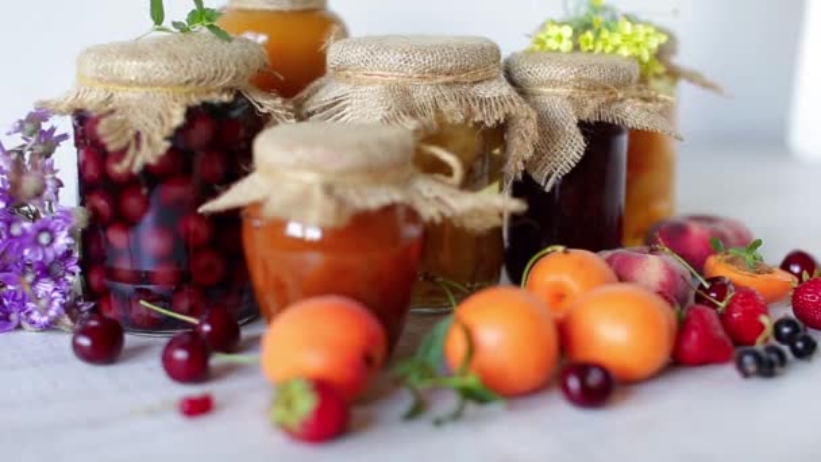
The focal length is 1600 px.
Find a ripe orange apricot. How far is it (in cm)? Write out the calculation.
Pixel: (326, 345)
Endpoints: (262, 343), (386, 346)
Apparent size = sqrt((386 - 262)^2 + (346 - 343)^2) = 124 px
Actual size: about 5.0 cm
Depth = focal length * actual size / apparent size = 1600 * 5.0 / 124 = 64.5 cm
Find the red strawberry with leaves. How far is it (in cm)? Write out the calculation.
Pixel: (311, 411)
Endpoints: (276, 400), (347, 422)
Apparent size = sqrt((347 - 276)^2 + (422 - 400)^2) = 74 px
Actual size: about 2.9 cm
Depth = focal length * actual size / apparent size = 1600 * 2.9 / 74 = 62.7 cm
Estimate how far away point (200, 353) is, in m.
0.689
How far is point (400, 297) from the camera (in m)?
0.705
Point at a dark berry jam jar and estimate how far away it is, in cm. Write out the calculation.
Pixel: (166, 220)
Endpoints: (134, 331), (201, 104)
Apparent size = sqrt((201 - 134)^2 + (331 - 104)^2) = 237 px
Actual size: about 10.9 cm
Depth = focal length * actual size / apparent size = 1600 * 10.9 / 237 = 73.6 cm
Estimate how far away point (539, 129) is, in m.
0.803
